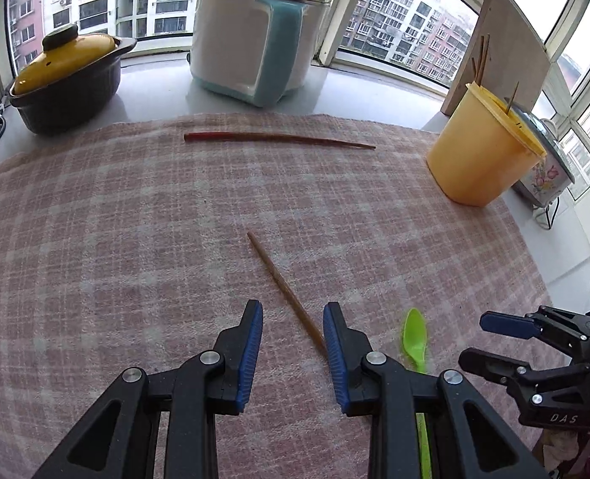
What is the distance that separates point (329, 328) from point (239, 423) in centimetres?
9.4

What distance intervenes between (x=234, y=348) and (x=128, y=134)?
0.250 m

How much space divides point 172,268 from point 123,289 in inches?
1.56

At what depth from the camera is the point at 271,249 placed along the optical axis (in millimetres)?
195

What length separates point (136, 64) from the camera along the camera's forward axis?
302 millimetres

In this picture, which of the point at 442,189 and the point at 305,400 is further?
the point at 442,189

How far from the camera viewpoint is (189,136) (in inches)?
8.97

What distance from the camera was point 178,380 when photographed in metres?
0.064

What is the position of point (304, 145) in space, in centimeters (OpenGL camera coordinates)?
(1.1, 10.1, -26.8)

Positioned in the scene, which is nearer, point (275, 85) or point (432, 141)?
point (275, 85)

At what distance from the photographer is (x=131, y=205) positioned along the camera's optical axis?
0.588ft

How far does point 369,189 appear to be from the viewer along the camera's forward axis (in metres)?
0.260

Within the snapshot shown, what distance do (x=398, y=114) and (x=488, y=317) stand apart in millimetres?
371

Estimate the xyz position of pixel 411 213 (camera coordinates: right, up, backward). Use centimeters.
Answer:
(12.7, 2.9, -26.1)

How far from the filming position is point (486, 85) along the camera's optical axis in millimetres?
457

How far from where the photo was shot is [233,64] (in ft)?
0.791

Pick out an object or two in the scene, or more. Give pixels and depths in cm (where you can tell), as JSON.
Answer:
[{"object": "yellow lid", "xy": [68, 57]}, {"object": "pink checked cloth", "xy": [122, 230], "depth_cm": 16.7}, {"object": "wooden board", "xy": [510, 49]}, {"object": "brown chopstick", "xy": [282, 285], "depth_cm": 18.0}]

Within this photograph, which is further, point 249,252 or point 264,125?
point 264,125
